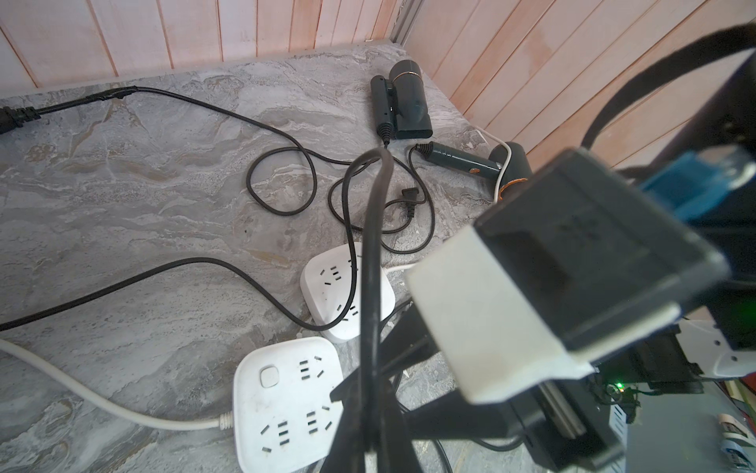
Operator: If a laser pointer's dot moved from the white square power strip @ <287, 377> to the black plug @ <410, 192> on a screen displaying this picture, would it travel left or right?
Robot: right
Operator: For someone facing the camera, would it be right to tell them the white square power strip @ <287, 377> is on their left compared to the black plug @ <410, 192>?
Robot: no
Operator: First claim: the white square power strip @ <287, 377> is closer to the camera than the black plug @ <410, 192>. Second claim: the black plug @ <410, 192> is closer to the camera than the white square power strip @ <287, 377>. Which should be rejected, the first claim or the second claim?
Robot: the second claim
